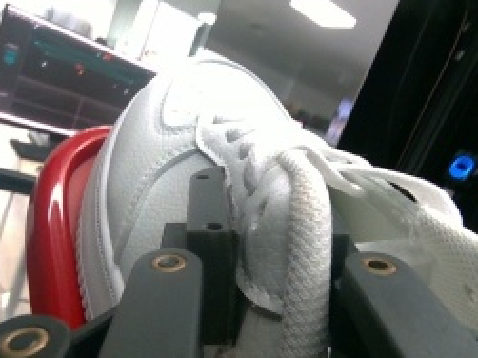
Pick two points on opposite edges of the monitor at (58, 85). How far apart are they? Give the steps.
Actual size ≈ 35.2 cm
Opposite edges: (39, 131), (80, 36)
Size in pixels = √((80 - 39)² + (131 - 36)²) = 103 px
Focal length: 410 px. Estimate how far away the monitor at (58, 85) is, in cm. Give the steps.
Distance from the camera = focal length × actual size / size in pixels = 410 × 35.2 / 103 = 140.1 cm
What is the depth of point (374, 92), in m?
1.467
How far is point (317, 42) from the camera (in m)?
2.202
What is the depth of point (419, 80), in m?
1.408
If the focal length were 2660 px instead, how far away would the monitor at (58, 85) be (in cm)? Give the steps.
Distance from the camera = focal length × actual size / size in pixels = 2660 × 35.2 / 103 = 909.0 cm
